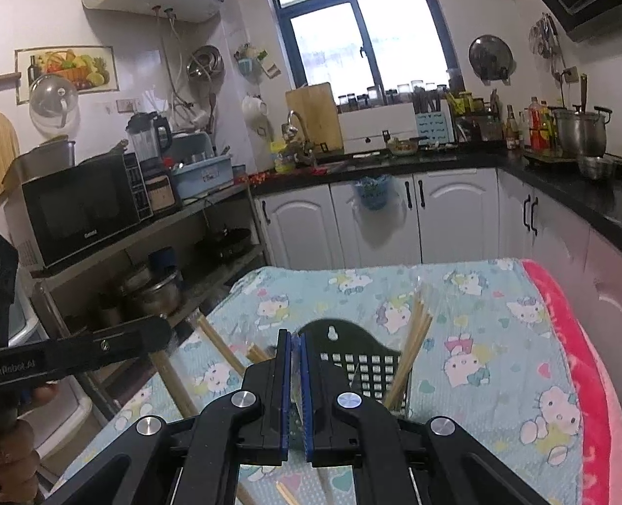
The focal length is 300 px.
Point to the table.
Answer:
(484, 439)

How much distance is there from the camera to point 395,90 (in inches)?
66.24

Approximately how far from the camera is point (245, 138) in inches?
69.22

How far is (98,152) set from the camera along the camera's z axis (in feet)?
3.538

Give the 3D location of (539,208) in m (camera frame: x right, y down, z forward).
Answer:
(0.711, -0.143, 0.734)

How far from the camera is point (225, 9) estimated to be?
148.8 cm

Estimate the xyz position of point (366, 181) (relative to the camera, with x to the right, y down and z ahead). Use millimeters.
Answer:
(251, -320, 1327)

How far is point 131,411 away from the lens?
16.16 inches

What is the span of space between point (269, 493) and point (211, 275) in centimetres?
119.6

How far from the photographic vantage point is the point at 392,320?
0.532 meters

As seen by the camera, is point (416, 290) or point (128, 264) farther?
point (128, 264)

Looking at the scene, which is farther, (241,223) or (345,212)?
(241,223)

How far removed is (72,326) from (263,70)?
1908 millimetres

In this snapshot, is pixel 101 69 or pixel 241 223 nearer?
pixel 101 69

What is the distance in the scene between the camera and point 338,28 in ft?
5.483

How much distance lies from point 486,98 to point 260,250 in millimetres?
1639

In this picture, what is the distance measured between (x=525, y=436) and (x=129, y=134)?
142.0 cm

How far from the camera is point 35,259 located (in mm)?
615
